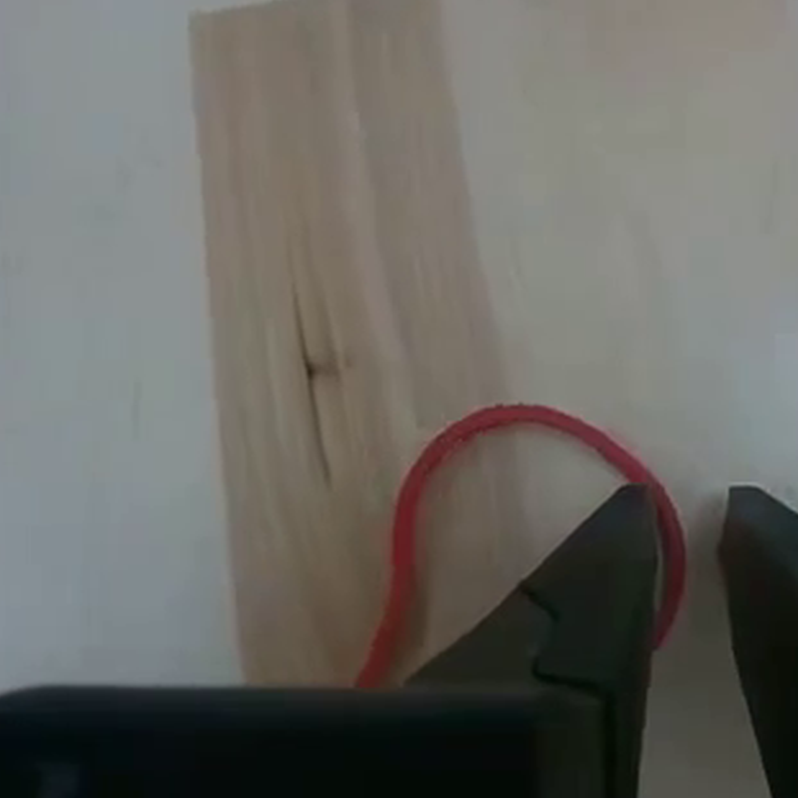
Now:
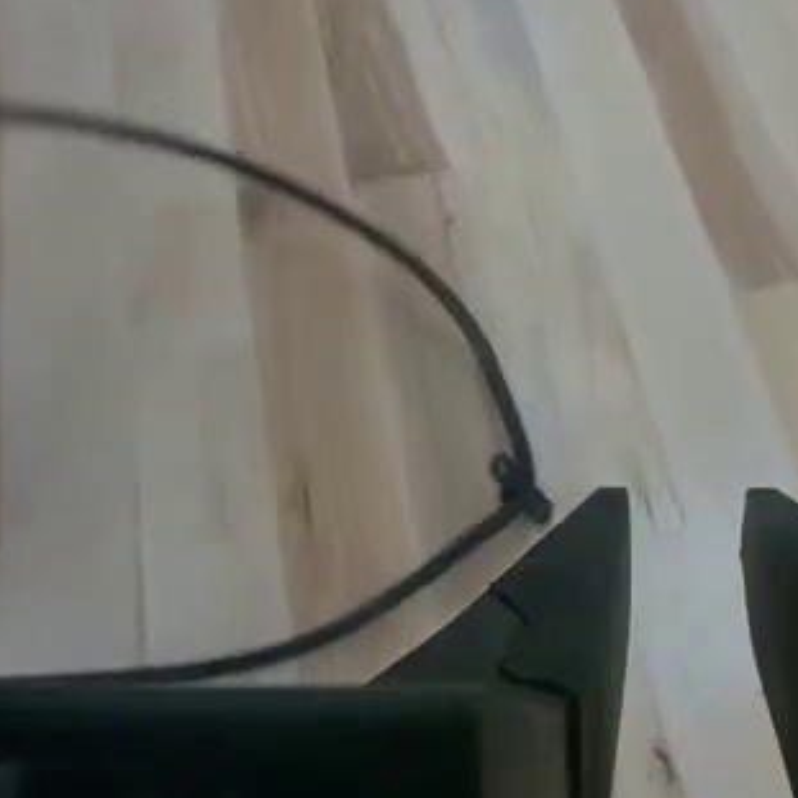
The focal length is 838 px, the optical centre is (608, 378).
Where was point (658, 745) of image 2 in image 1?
out of view
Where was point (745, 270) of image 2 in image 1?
out of view
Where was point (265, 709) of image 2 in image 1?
on the gripper
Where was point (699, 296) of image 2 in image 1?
out of view
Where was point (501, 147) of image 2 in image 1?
out of view
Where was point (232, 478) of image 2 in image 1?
out of view
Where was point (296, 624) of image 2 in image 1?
out of view
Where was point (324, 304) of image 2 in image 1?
out of view
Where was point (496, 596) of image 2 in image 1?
on the gripper
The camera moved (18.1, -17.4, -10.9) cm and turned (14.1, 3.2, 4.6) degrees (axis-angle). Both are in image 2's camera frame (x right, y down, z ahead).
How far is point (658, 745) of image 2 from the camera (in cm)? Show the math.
Match in image 1: out of view, so can't triangulate
Depth: about 25.5 cm
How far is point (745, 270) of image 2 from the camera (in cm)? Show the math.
Match in image 1: out of view, so can't triangulate
Depth: about 32.7 cm
